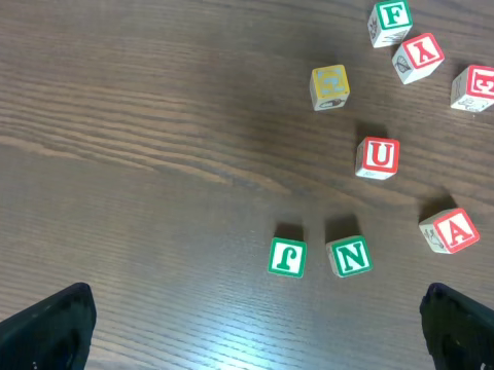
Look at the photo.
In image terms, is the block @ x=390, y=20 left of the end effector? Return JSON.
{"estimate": false}

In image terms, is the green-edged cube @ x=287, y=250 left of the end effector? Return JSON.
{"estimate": false}

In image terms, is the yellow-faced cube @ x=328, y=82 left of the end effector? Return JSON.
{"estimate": false}

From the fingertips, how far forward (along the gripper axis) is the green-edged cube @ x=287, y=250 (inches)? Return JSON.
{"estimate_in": 6.4}

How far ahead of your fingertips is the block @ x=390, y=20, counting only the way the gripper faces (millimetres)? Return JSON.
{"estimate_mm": 282}

